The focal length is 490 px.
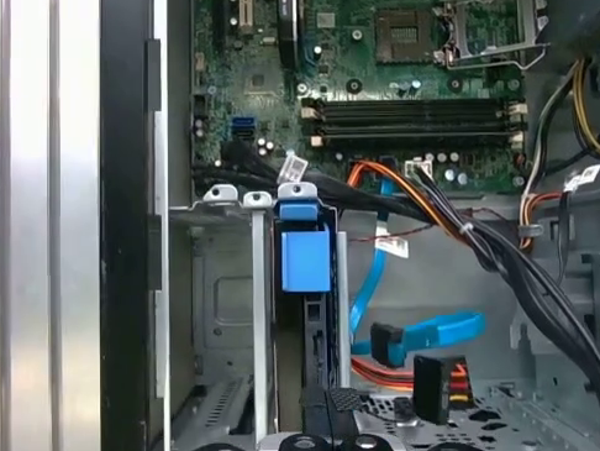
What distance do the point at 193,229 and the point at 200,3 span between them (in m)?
0.170

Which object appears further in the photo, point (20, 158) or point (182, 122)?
point (20, 158)

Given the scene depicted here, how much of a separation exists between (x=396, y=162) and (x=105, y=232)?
21.3 cm

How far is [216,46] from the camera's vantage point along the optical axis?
14.28 inches

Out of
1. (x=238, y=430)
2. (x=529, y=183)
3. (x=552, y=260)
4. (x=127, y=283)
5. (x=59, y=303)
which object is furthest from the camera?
(x=59, y=303)

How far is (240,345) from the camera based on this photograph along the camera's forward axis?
1.208 feet

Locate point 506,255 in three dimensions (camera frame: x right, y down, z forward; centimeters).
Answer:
(12.1, 1.7, 28.8)

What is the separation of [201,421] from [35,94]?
287 mm

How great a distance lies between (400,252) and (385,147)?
8.0 cm

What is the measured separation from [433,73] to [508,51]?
0.052 metres

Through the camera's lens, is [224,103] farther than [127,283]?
Yes

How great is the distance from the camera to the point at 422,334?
18.7 cm

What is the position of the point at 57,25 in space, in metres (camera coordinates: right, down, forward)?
(-0.194, -0.160, 0.386)

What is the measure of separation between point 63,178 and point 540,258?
0.353 meters

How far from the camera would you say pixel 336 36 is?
36.5cm

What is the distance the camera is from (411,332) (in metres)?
0.188

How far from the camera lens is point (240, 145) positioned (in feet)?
1.006

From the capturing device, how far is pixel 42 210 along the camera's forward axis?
378mm

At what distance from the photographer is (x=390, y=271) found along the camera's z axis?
375 mm

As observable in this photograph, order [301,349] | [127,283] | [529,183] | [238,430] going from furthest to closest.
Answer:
1. [529,183]
2. [238,430]
3. [301,349]
4. [127,283]

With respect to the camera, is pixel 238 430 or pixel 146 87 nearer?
pixel 146 87

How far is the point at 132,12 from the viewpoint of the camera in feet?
0.672

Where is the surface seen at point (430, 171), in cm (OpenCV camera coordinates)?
(8.9, -3.7, 33.6)
